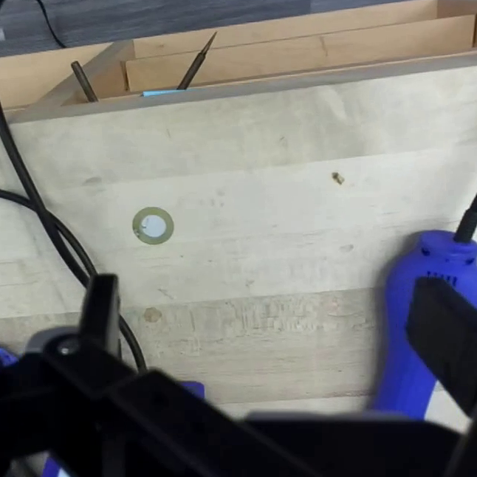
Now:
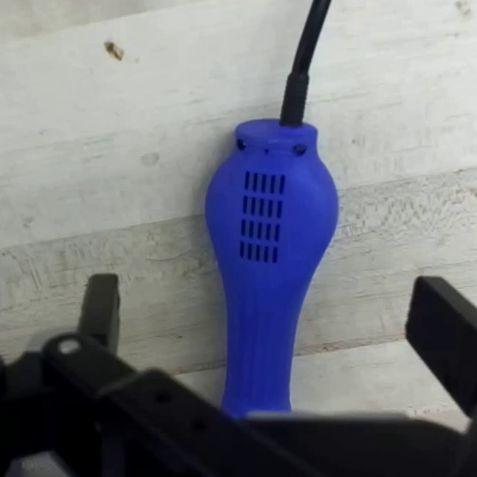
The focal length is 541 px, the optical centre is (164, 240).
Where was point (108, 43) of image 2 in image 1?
[334, 173]
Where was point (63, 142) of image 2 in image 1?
[288, 233]
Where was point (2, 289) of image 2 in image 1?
[218, 327]
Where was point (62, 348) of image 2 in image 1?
on the gripper
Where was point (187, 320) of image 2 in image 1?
[348, 359]
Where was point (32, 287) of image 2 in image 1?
[241, 327]
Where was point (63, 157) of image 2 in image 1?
[285, 242]
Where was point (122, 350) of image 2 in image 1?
[295, 376]
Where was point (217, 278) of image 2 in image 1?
[377, 331]
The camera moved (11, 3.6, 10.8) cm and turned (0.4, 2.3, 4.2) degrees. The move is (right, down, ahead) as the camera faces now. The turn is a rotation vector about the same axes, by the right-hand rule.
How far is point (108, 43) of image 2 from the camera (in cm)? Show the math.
Same point in image 1: (334, 173)
Lens distortion: small
Without the rotation = (334, 173) rotated by (-0.4, -2.3, -4.2) degrees = (305, 166)
Disparity in x = 305 - 108 = 197 px
Pixels from centre = 305 - 164 = 141 px
Depth = (focal length · move right - pixels from centre · move ahead) / disparity = (541 · 11 - 141 · 10.8) / 197 = (5951 - 1522.8) / 197 = 4428.2 / 197 = 22.5 cm
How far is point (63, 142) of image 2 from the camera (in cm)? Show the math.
Same point in image 1: (288, 233)
Lens distortion: small
Without the rotation = (288, 233) rotated by (-0.4, -2.3, -4.2) degrees = (265, 229)
Disparity in x = 265 - 63 = 202 px
Pixels from centre = 265 - 164 = 101 px
Depth = (focal length · move right - pixels from centre · move ahead) / disparity = (541 · 11 - 101 · 10.8) / 202 = (5951 - 1090.8) / 202 = 4860.2 / 202 = 24.1 cm
